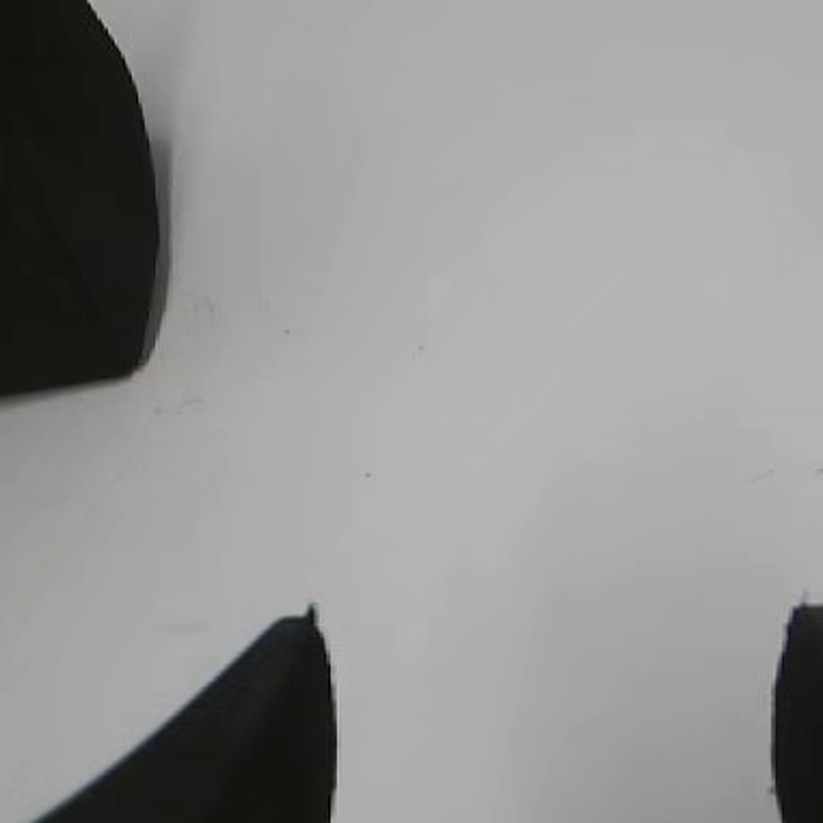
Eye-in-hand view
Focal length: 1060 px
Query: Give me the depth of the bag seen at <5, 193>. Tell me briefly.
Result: It's 36.9 cm away.
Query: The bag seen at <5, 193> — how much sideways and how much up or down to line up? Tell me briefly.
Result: 18.6 cm left and 1.0 cm up in the gripper frame.
